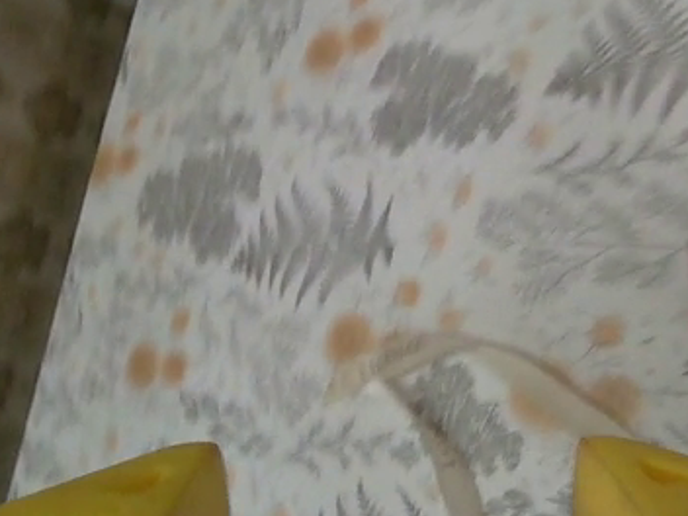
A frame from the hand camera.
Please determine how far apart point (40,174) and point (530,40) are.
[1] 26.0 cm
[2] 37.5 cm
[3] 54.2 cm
3

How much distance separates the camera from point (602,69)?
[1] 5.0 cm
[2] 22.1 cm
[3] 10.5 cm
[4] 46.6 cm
4

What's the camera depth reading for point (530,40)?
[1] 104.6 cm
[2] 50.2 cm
2

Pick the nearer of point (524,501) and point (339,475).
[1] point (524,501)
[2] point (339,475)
1

